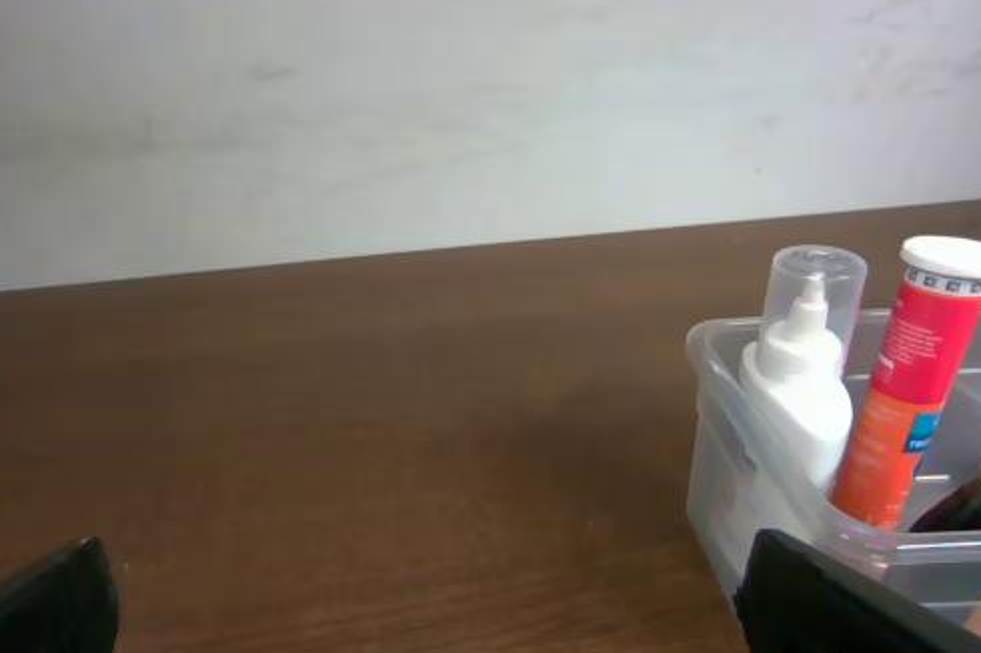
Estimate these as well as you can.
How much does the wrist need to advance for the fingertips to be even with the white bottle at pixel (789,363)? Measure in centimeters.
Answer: approximately 14.5 cm
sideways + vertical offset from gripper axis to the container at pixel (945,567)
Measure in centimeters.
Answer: right by 15.1 cm; down by 7.2 cm
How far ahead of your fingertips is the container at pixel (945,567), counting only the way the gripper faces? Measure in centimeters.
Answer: approximately 7.0 cm
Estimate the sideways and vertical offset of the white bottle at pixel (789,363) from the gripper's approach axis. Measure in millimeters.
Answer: right by 135 mm; down by 44 mm
